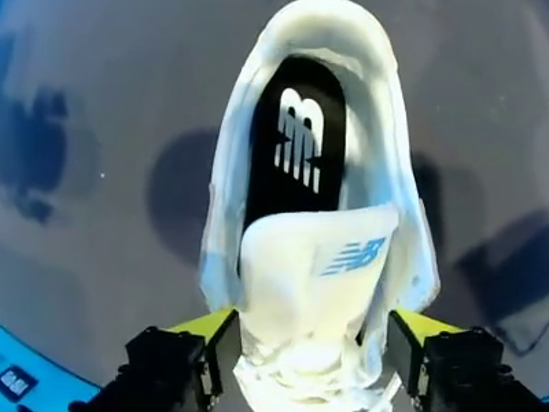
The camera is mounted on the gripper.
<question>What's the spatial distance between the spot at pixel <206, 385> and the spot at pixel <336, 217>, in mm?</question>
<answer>72mm</answer>
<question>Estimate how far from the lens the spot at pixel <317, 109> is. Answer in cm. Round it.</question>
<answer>16cm</answer>
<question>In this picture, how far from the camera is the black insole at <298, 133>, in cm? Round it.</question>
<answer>16cm</answer>
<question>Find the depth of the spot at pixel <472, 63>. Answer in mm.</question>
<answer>185mm</answer>
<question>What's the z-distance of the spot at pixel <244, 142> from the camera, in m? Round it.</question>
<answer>0.13m</answer>
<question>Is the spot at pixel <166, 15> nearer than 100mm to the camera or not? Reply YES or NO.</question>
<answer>NO</answer>
